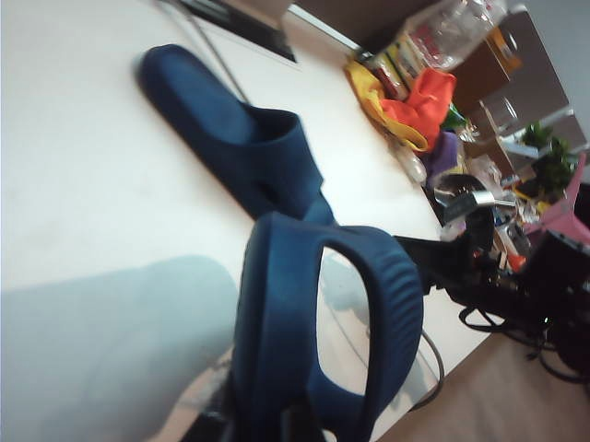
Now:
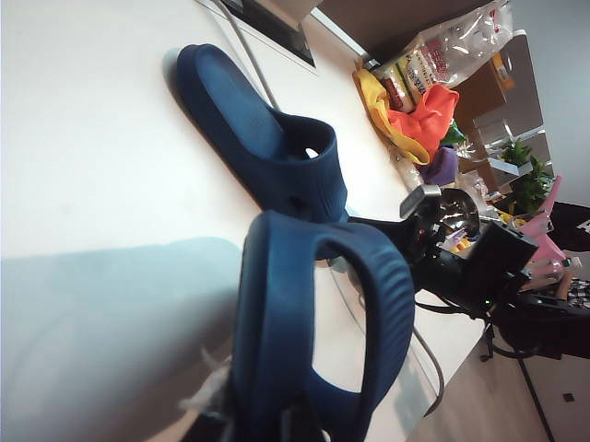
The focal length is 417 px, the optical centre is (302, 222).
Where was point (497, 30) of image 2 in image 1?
[489, 8]
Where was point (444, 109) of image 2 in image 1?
[441, 93]
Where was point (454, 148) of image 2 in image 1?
[456, 132]
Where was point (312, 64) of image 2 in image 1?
[293, 60]
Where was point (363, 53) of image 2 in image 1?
[355, 47]
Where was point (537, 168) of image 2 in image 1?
[561, 149]
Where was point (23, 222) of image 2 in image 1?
out of view
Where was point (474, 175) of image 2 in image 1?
[485, 160]
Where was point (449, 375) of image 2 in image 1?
[456, 362]
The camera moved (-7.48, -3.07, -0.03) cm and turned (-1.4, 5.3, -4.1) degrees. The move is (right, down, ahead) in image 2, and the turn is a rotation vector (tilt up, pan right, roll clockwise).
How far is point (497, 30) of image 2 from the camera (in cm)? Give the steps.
Match in image 1: (489, 8)
Lens distortion: small
Without the rotation = (489, 8) rotated by (1.4, -5.3, 4.1) degrees = (461, 16)
Disparity in x = 461 - 497 = -36 px
Pixels from centre = 461 - 302 = 159 px
Depth = (focal length × move right - pixels from centre × move ahead) / disparity = (417 × (-7.48) - 159 × (-0.03)) / (-36) = (-3119.16 - (-4.77)) / (-36) = -3114.39 / (-36) = 86.5 cm
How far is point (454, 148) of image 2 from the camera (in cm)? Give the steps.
Match in image 1: (456, 132)
Lens distortion: small
Without the rotation = (456, 132) rotated by (1.4, -5.3, 4.1) degrees = (420, 134)
Disparity in x = 420 - 454 = -34 px
Pixels from centre = 420 - 302 = 118 px
Depth = (focal length × move right - pixels from centre × move ahead) / disparity = (417 × (-7.48) - 118 × (-0.03)) / (-34) = (-3119.16 - (-3.54)) / (-34) = -3115.62 / (-34) = 91.6 cm
